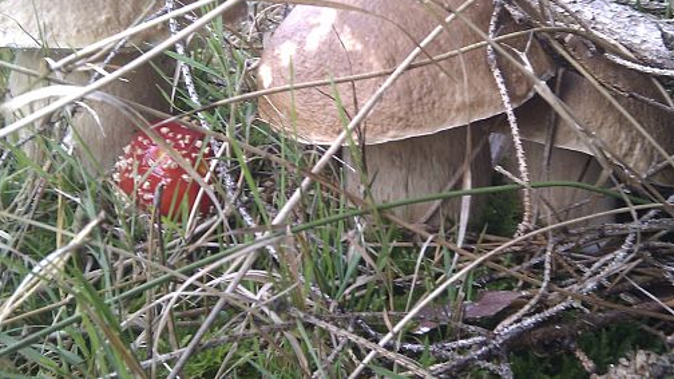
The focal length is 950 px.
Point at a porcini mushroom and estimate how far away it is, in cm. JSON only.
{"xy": [72, 11], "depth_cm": 41.6}
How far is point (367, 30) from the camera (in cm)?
35.8
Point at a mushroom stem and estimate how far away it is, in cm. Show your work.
Location: (98, 114)
Edge pixels: (12, 95), (169, 106)
Size in the image = sqrt((169 - 12)**2 + (106 - 95)**2) = 157 px
Actual size ~ 7.8 cm
Depth = focal length * actual size / size in the image = 950 * 7.8 / 157 = 47.2 cm
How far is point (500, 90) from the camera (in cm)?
34.5
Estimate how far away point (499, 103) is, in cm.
35.2
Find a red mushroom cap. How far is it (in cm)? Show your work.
Location: (165, 169)
Edge pixels: (114, 180), (210, 156)
Size in the image = sqrt((210 - 114)**2 + (180 - 156)**2) = 99 px
Actual size ~ 4.3 cm
Depth = focal length * actual size / size in the image = 950 * 4.3 / 99 = 41.3 cm
